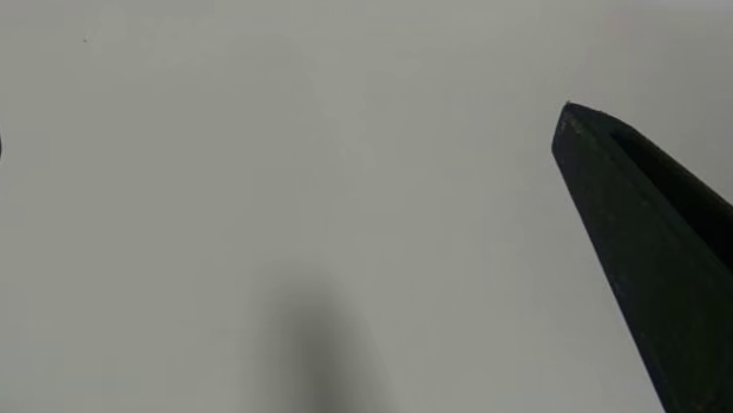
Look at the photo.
how far away is the point at (247, 365) from the camera in this shot
Report lengths in centimetres. Roughly is fine. Don't use digits. Answer: Twenty centimetres
How far into the scene is the point at (296, 163), counting from the camera? Report lengths in centimetres. Roughly is fine. Don't use digits. Answer: Twenty-four centimetres
The point at (10, 367) vs the point at (301, 26), which is nearer the lens? Answer: The point at (10, 367)
What distance is there between the point at (10, 367) and the point at (129, 354)? Report lengths in centimetres. Roughly is fine. Don't use digits. Answer: Three centimetres
Tell me how far into the scene the point at (423, 266) sits, measured from the camera. Report lengths in centimetres. Roughly is fine. Don't use digits. Answer: Twenty-two centimetres
Depth reading at the point at (125, 230)? Report lengths in centimetres. Roughly is fine. Don't use digits. Answer: Twenty-two centimetres
What's the distance from my viewpoint to the point at (129, 354)? Report lengths in centimetres. Roughly is fine. Don't use digits. Answer: Twenty centimetres
Calculate the distance from the point at (296, 163) to the point at (247, 365). Report lengths in centimetres. Roughly is fine. Don't use digits. Answer: Seven centimetres
